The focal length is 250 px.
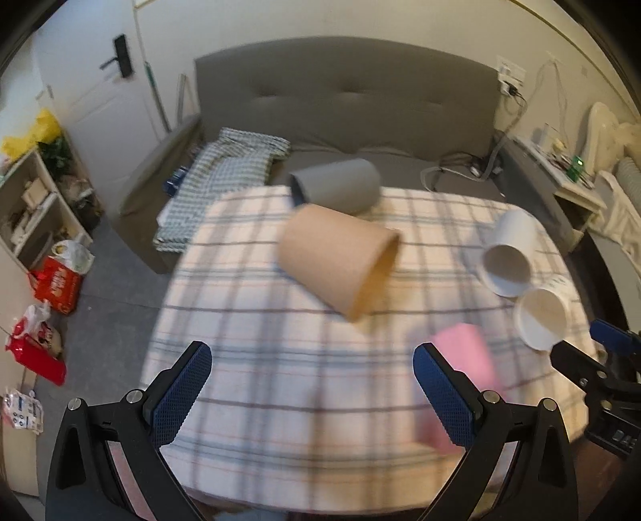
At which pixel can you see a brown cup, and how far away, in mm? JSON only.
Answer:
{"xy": [337, 261], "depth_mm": 179}

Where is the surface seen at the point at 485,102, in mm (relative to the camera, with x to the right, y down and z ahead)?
(643, -632, 567)

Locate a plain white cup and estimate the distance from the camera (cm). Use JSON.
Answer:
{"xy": [509, 253], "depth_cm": 22.8}

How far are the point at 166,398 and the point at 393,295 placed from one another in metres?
0.220

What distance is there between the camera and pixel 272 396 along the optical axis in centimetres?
18.8

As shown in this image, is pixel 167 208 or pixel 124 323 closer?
pixel 167 208

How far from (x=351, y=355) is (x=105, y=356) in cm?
105.0

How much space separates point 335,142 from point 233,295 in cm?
76.5

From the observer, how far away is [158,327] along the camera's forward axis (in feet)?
0.746

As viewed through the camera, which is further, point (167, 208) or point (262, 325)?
point (167, 208)

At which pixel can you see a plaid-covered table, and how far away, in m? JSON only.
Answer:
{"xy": [248, 385], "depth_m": 0.194}

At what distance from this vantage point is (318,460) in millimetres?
153

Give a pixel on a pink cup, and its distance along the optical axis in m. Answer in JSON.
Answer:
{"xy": [467, 361], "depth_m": 0.142}

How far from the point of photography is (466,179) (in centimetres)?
70.9

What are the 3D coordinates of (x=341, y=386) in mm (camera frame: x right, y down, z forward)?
(25, 94, 191)

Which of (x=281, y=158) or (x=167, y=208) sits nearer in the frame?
(x=167, y=208)

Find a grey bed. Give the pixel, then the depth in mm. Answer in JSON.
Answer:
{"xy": [345, 104], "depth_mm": 699}

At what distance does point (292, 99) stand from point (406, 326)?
0.831 m

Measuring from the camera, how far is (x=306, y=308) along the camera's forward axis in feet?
0.778

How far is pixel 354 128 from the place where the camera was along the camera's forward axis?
756 mm

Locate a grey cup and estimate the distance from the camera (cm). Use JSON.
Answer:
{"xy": [337, 186], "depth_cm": 25.8}

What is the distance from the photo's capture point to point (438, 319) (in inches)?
8.67

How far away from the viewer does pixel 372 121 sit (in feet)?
2.390
